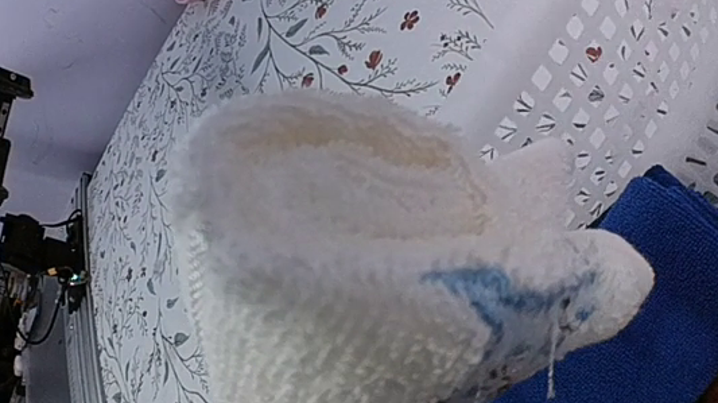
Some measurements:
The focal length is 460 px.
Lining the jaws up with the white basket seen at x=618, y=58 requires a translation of 10.6cm to the right and 5.6cm up.
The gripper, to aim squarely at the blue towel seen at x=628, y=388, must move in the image down.
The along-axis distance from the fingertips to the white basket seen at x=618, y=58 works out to 7.5cm.
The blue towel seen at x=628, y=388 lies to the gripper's right.
